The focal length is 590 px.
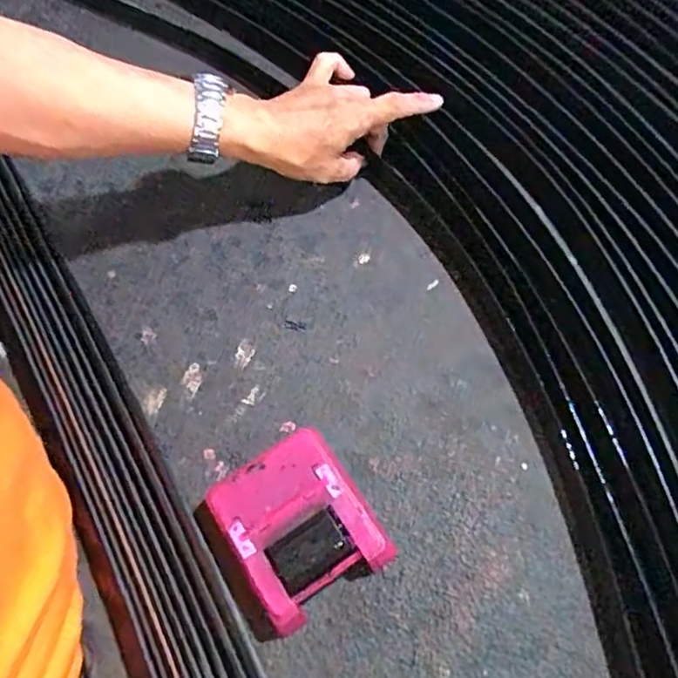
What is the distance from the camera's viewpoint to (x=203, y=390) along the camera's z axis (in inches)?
19.37

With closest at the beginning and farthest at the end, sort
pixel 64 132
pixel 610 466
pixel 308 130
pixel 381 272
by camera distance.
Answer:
pixel 64 132 → pixel 610 466 → pixel 308 130 → pixel 381 272

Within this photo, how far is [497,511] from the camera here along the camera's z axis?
17.23 inches

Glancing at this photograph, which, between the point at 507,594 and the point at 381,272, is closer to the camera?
the point at 507,594

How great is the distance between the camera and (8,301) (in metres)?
0.52

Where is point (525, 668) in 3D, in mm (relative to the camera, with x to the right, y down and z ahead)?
(125, 220, 391)

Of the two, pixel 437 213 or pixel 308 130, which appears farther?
pixel 437 213

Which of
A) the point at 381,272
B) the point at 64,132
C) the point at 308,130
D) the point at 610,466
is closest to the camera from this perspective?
the point at 64,132

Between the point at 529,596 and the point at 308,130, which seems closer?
the point at 529,596

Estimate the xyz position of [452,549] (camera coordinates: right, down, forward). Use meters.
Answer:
(0.083, 0.154, 0.427)

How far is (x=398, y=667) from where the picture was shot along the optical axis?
395mm

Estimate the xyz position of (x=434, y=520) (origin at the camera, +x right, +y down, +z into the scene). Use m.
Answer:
(0.071, 0.136, 0.437)

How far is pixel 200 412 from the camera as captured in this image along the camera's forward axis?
1.586 feet

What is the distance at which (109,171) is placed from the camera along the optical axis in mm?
573

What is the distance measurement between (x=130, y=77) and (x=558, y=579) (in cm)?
46.8

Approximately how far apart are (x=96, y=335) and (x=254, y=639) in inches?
11.08

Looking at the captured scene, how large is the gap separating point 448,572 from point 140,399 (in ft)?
0.91

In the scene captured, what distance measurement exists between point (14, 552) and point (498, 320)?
0.39 m

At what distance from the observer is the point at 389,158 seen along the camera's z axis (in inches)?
21.59

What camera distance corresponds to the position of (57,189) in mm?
573

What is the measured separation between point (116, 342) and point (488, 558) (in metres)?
0.35

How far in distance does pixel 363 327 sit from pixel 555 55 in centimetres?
33.5

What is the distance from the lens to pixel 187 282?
0.53 metres
